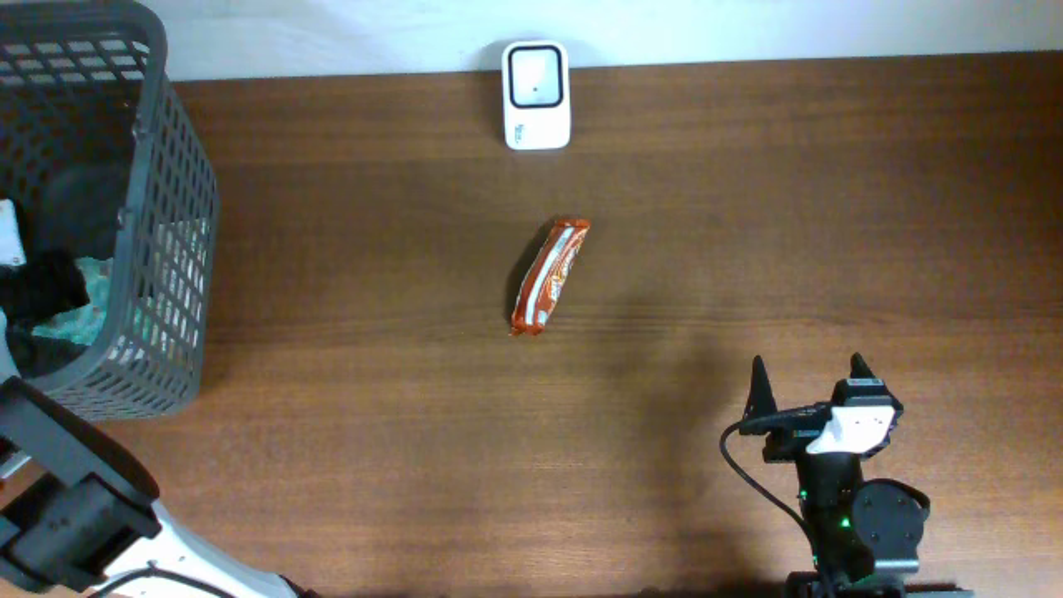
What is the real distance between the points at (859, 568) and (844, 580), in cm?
2.6
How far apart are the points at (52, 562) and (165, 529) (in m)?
0.073
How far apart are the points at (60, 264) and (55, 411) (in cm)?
37.9
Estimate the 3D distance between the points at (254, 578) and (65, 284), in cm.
38.8
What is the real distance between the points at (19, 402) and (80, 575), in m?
0.128
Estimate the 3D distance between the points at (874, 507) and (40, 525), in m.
0.600
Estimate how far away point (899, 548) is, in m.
0.588
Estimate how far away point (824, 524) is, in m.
0.674
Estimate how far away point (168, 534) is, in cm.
54.7
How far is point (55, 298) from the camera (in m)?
0.780
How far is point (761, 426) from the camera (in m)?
0.720
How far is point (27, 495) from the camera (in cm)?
49.9
